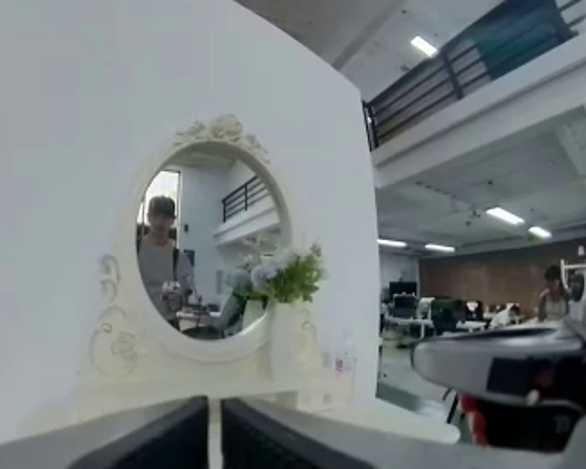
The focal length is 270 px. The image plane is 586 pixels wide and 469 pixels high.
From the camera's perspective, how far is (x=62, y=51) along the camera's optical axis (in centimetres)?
55.7

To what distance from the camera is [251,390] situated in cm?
60.9

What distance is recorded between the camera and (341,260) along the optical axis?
0.954m

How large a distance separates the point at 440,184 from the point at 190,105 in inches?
156.14

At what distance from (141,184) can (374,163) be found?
10.778 feet

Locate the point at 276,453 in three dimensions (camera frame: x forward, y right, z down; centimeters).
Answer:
(7.0, -0.1, 6.8)

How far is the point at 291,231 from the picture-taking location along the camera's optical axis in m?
0.835

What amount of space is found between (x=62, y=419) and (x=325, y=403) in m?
0.695

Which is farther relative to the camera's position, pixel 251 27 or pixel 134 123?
pixel 251 27

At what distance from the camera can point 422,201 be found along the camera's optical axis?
161.39 inches

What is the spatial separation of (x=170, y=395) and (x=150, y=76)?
2.909ft

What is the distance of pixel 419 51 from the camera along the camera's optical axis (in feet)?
15.129

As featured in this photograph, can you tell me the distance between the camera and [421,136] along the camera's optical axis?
9.608 feet

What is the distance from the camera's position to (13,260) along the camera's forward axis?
423mm

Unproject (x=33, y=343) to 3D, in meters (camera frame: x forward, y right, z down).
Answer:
(0.413, -0.590, 0.249)

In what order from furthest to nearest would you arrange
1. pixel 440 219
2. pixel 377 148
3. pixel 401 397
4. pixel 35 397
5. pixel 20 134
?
pixel 440 219, pixel 377 148, pixel 401 397, pixel 20 134, pixel 35 397

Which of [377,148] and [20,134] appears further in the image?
[377,148]

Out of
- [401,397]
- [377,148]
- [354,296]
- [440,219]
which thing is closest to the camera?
[354,296]

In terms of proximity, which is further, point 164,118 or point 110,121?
point 164,118

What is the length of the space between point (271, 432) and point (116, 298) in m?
0.619

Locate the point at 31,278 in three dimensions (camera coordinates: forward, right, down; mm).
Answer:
(439, -597, 91)

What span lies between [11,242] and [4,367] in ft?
1.034

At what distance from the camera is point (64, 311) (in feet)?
1.527
